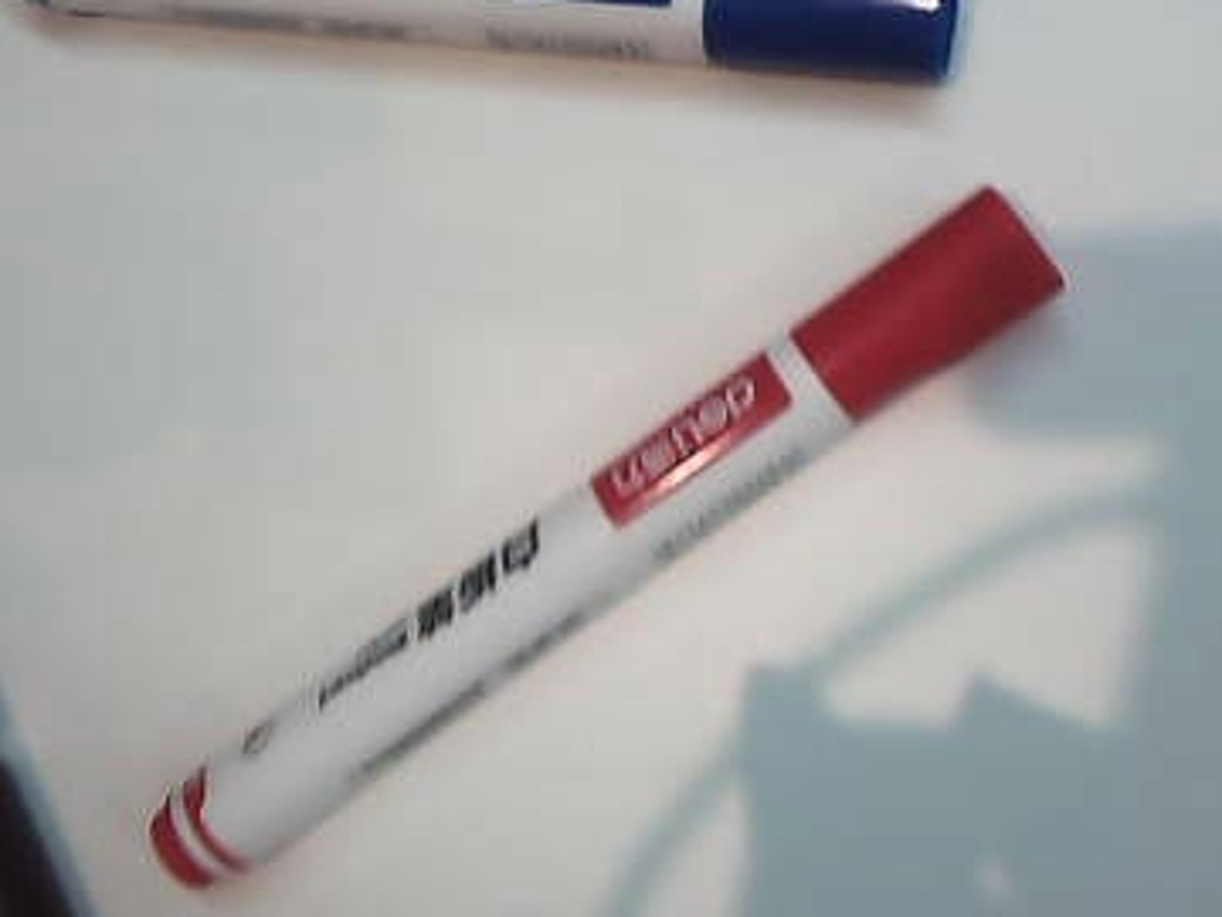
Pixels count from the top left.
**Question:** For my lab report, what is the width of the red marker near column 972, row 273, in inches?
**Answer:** Around 0.6 in.

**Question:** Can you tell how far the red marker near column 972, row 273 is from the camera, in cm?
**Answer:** Around 18.8 cm.

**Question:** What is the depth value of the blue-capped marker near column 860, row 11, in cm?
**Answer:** Around 19.4 cm.

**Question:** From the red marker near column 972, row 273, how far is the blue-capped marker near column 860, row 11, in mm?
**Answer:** Around 36 mm.

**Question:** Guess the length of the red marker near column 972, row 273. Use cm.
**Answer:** Around 14.3 cm.

